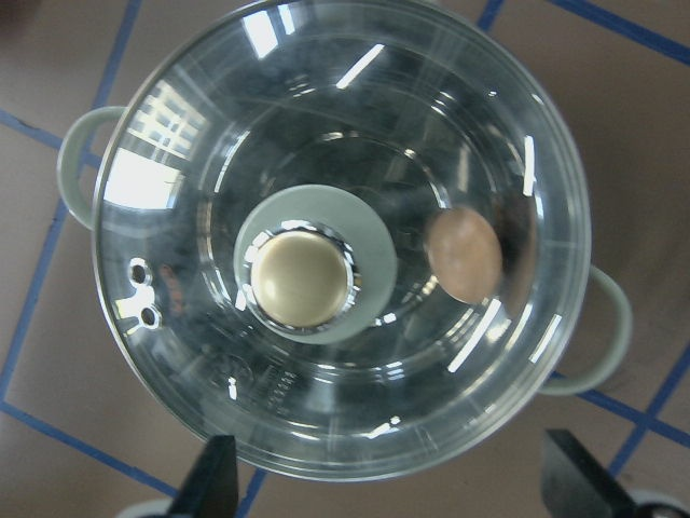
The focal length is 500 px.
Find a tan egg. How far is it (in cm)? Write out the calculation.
Location: (464, 247)
Endpoints: (450, 210), (480, 301)
Apparent size = √((480 - 450)² + (301 - 210)²) = 96 px
Physical size ≈ 5.7 cm
Distance = focal length · physical size / apparent size = 500 · 5.7 / 96 = 29.7 cm
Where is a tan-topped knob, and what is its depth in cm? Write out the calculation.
Location: (300, 270)
Endpoints: (251, 269), (349, 289)
Apparent size = √((349 - 251)² + (289 - 269)²) = 100 px
Physical size ≈ 3.8 cm
Distance = focal length · physical size / apparent size = 500 · 3.8 / 100 = 19.0 cm
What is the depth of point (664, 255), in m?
0.348
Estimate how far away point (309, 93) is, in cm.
29.2
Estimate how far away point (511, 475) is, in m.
0.388
